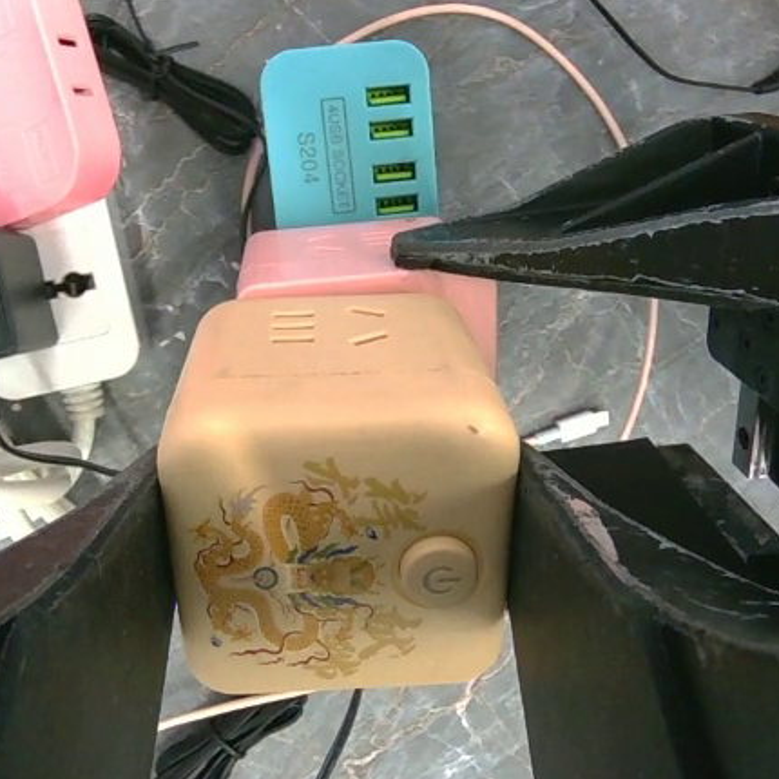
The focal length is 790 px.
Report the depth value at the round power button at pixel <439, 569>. 13 centimeters
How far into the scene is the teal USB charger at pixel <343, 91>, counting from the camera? 20 centimeters
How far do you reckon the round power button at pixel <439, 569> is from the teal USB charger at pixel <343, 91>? 13 centimeters
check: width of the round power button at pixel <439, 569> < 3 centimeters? yes
